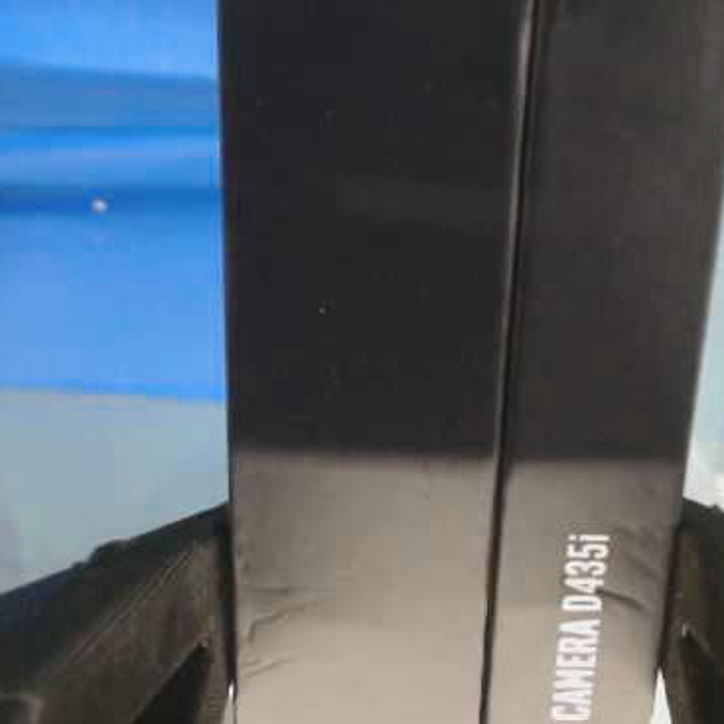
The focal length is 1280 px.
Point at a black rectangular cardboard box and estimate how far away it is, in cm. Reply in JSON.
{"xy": [371, 113], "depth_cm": 12.5}
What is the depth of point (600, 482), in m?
0.14
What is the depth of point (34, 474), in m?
0.45
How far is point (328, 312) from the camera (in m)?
0.13
